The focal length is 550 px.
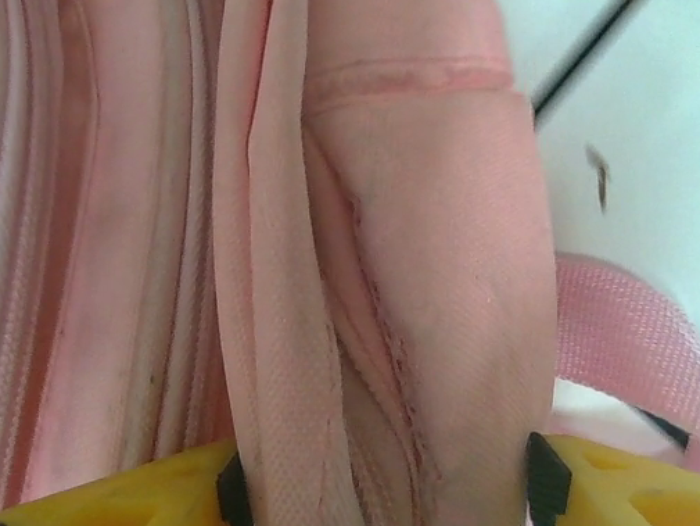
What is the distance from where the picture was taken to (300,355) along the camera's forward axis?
80mm

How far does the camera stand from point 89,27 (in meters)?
0.111

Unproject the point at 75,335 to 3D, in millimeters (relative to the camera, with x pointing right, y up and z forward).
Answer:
(-51, -13, 103)

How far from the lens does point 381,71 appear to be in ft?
0.328

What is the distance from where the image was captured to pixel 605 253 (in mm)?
115

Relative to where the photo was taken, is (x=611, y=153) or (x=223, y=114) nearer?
(x=223, y=114)

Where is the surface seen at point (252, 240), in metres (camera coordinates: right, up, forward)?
(-0.014, 0.003, 0.083)

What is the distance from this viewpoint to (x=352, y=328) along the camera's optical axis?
9.7 cm

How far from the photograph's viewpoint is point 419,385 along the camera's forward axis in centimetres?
9.2

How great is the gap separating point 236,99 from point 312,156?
18 mm

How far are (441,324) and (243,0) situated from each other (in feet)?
0.205

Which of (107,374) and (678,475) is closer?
(678,475)

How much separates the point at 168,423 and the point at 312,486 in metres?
0.035

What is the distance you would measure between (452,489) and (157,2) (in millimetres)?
104

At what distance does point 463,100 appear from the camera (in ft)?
0.330

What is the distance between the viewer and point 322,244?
10.0 centimetres

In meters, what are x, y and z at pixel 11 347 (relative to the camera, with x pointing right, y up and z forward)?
(-0.060, -0.015, 0.099)

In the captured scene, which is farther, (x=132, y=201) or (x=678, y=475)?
(x=132, y=201)

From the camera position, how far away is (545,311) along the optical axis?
100 mm

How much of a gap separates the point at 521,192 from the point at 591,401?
2.07 inches
